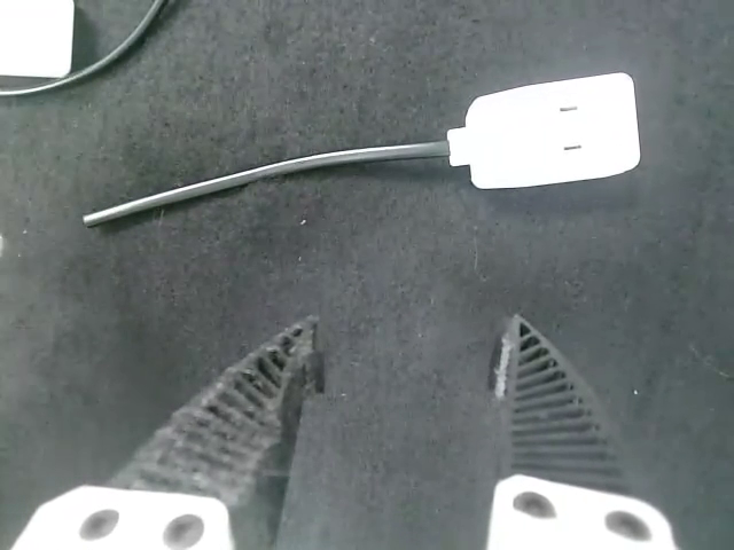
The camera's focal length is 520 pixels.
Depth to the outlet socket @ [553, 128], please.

16 centimetres

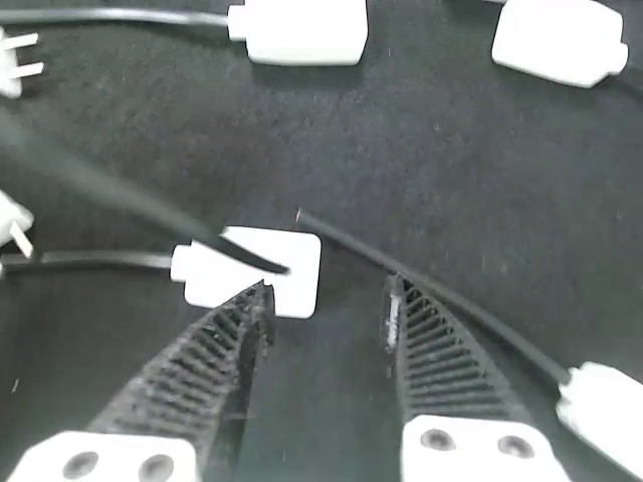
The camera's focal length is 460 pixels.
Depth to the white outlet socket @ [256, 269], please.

18 centimetres

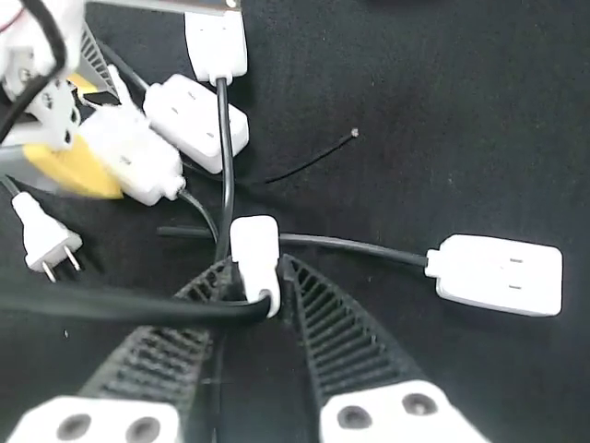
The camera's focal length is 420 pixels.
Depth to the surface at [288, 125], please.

22 centimetres

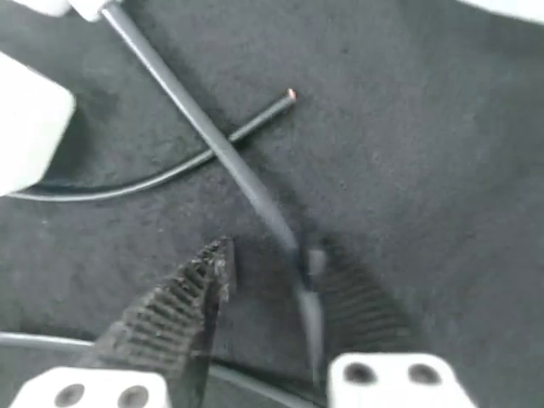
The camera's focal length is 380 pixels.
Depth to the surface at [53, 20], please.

10 centimetres

